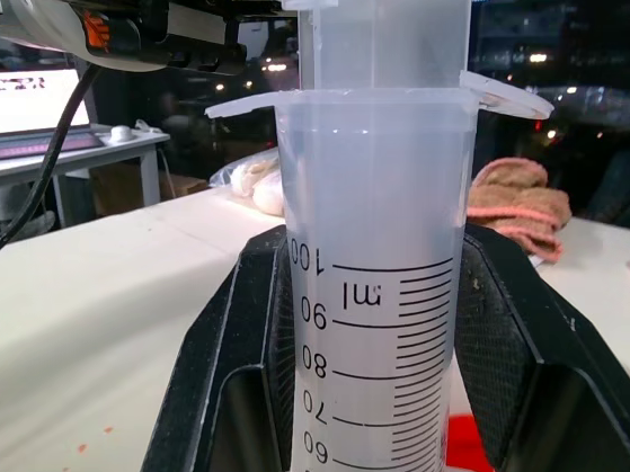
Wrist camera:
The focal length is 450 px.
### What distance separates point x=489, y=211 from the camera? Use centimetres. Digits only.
52.0

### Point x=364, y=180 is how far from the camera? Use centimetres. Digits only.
6.8

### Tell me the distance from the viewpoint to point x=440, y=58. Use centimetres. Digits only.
6.9

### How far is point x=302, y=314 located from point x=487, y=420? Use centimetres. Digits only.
3.4

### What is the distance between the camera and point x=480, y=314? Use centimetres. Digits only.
7.3

